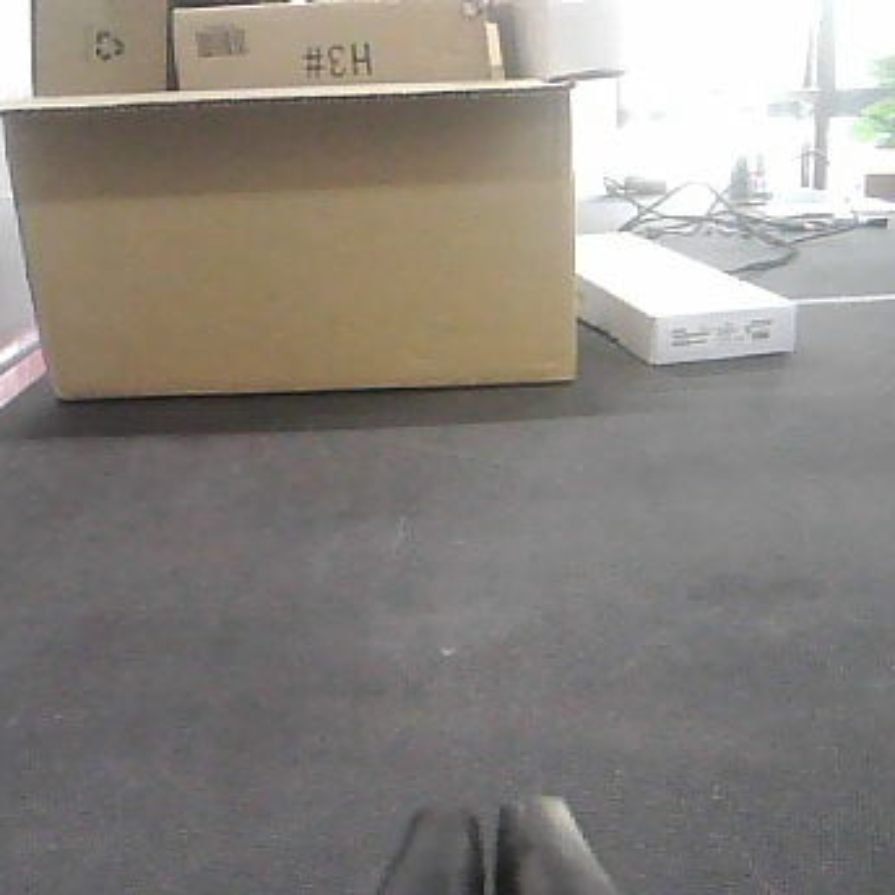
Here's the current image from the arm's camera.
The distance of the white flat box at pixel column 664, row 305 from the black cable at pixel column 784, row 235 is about nine hundred fifteen millimetres.
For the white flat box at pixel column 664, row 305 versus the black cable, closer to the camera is the white flat box.
